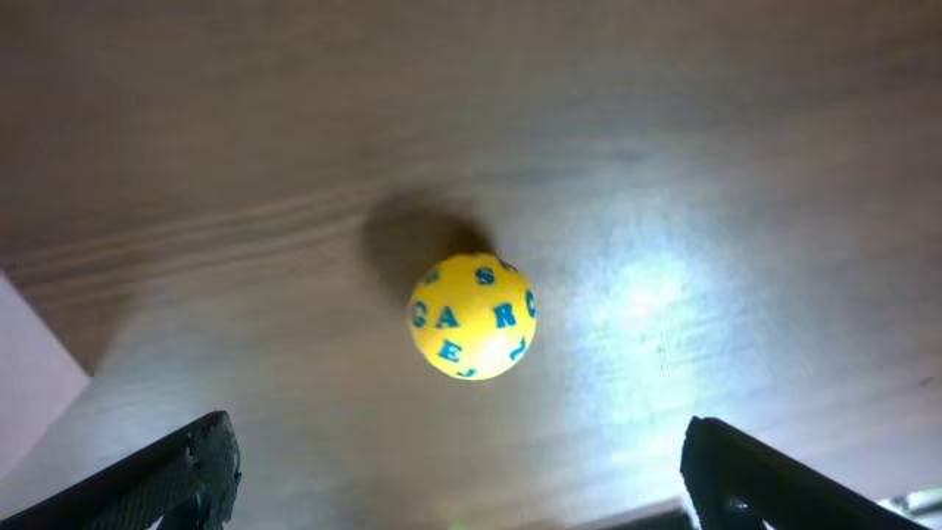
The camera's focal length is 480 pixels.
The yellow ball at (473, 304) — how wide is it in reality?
Roughly 2.4 inches.

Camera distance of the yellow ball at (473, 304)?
I'd estimate 8.8 inches.

